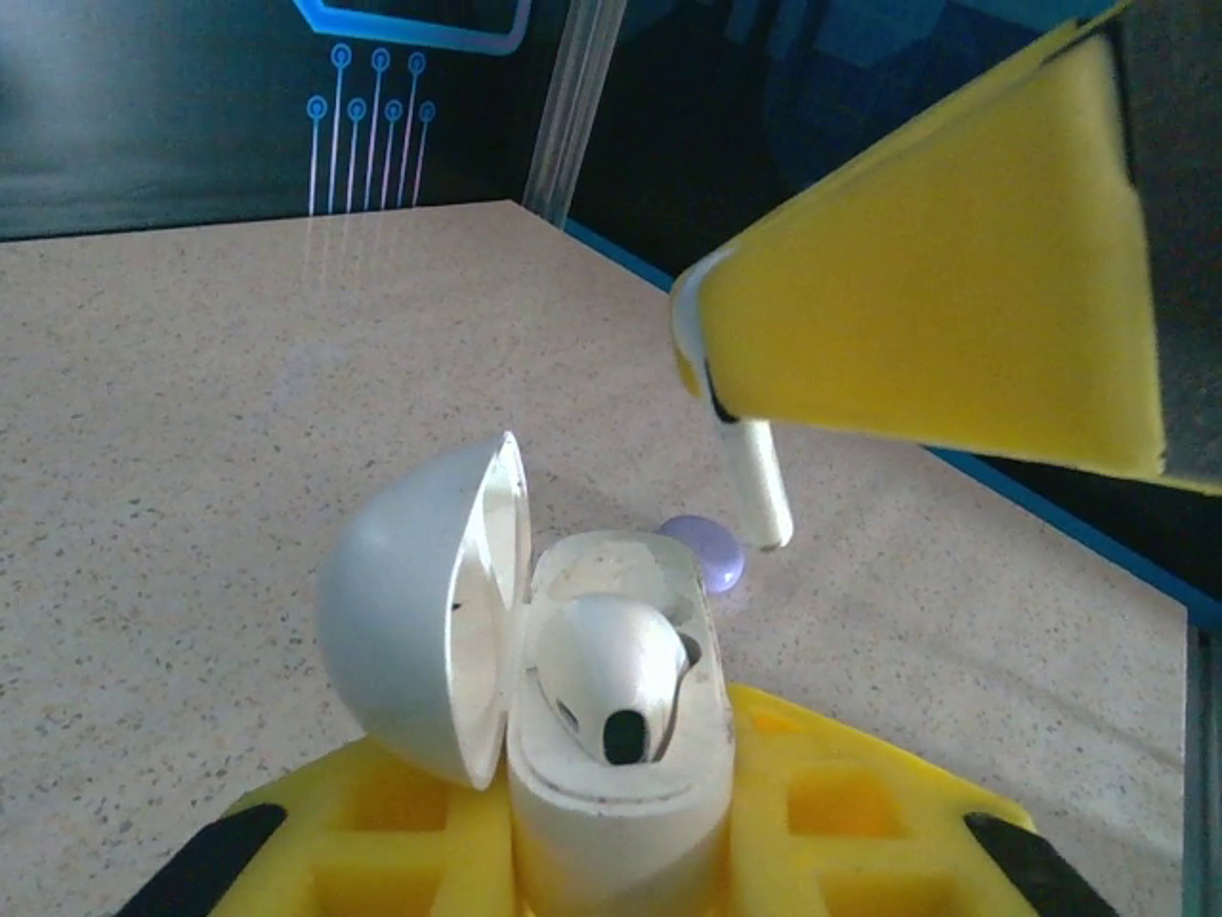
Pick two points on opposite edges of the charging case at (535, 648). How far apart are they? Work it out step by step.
Actual size ≈ 4.4 cm
Edges: (388, 489), (723, 851)
Apparent size = √((723 - 388)² + (851 - 489)²) = 493 px
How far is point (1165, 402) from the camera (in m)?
0.059
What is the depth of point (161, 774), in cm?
24.4
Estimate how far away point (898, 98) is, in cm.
60.1
